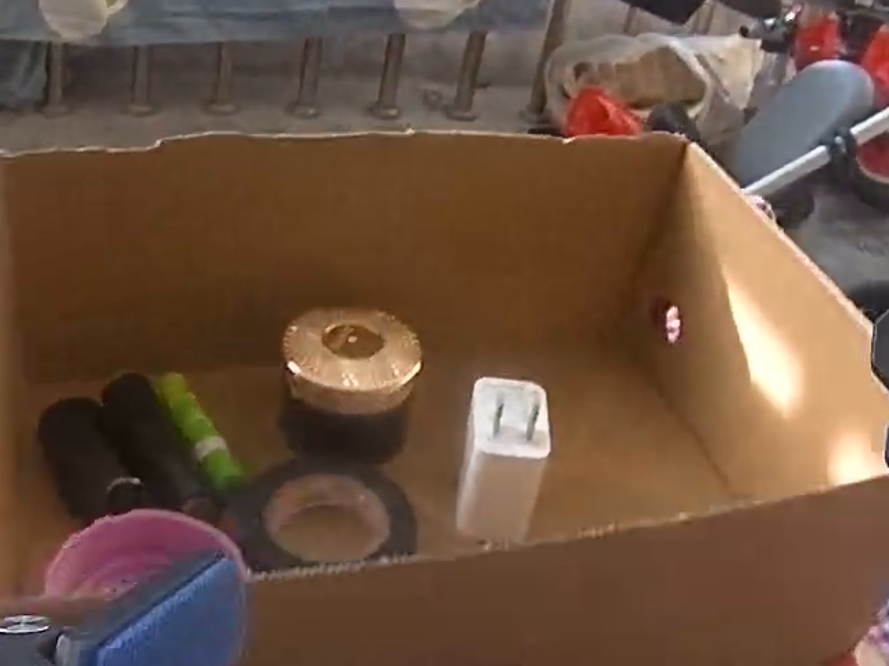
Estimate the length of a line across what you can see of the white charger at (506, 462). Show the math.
True size ≈ 2.8 cm
Edges: (462, 456), (545, 468)
Size in the image = sqrt((545 - 462)^2 + (468 - 456)^2) = 84 px
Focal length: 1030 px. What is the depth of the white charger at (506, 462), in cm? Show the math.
Depth = focal length * true size / size in the image = 1030 * 2.8 / 84 = 34.3 cm
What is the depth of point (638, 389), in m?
0.454
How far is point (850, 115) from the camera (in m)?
1.093
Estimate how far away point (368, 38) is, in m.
1.607
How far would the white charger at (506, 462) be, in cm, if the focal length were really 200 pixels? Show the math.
Depth = focal length * true size / size in the image = 200 * 2.8 / 84 = 6.7 cm
